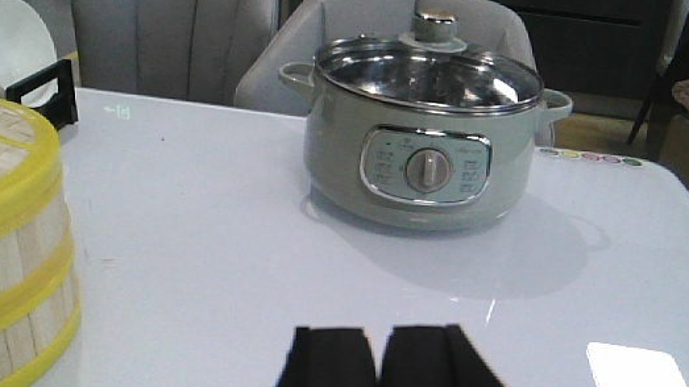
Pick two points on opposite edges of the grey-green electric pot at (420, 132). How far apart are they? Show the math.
True size ≈ 18.2 cm
Edge pixels: (418, 228), (427, 46)
Apparent size = √((427 - 418)² + (228 - 46)²) = 182 px
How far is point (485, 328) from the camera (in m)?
0.529
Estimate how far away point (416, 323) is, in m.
0.519
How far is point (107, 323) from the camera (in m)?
0.489
